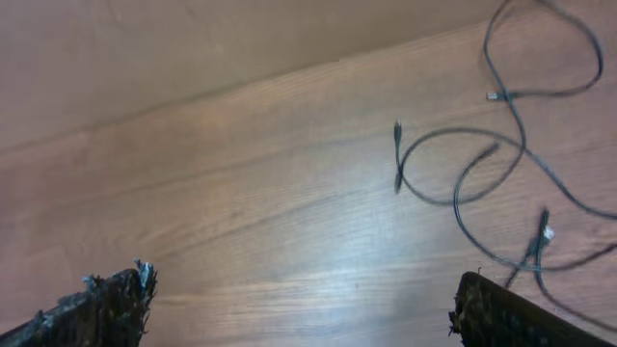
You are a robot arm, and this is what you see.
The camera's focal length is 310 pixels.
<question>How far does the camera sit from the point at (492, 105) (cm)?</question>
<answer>50.0 centimeters</answer>
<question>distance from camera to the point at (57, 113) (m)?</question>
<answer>0.628 meters</answer>
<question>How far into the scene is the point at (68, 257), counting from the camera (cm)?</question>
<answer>59.9 centimeters</answer>
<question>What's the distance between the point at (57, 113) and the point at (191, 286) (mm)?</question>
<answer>453 millimeters</answer>
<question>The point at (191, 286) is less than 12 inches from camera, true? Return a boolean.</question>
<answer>false</answer>
